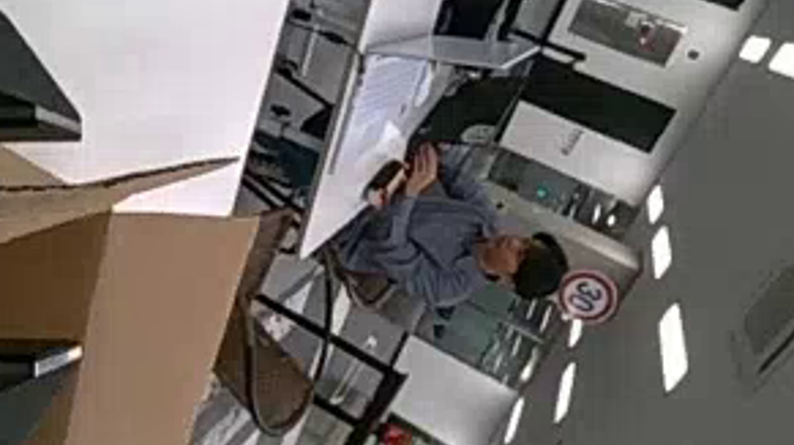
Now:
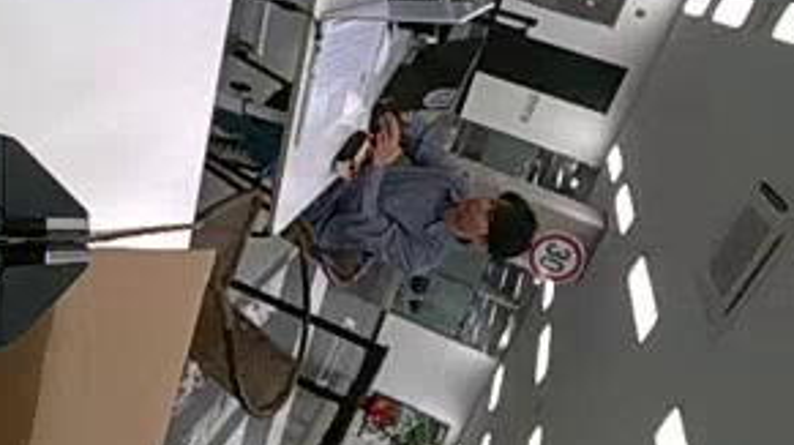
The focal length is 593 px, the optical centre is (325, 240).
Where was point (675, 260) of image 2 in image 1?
[708, 312]
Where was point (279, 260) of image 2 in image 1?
[305, 276]
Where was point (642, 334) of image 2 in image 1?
[670, 383]
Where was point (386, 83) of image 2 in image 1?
[425, 115]
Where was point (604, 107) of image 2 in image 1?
[648, 147]
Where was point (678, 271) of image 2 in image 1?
[711, 324]
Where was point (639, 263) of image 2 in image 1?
[672, 310]
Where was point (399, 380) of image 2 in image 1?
[416, 405]
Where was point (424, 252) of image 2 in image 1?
[450, 285]
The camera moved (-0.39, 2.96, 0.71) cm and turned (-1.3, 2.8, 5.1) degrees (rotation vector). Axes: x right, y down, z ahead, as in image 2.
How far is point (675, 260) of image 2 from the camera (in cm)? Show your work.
Same point in image 1: (708, 312)
Lens distortion: small
Without the rotation = (708, 312) rotated by (1.3, -2.8, -5.1) degrees = (672, 265)
Parallax in y = 265 - 260 = 5 px, too small to triangulate
Depth by eye ≈ 493.4 cm
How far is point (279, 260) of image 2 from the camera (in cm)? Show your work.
Same point in image 1: (305, 276)
Lens distortion: small
Without the rotation = (305, 276) rotated by (1.3, -2.8, -5.1) degrees = (279, 266)
Parallax in y = 266 - 260 = 6 px, too small to triangulate
Depth by eye ≈ 402.6 cm
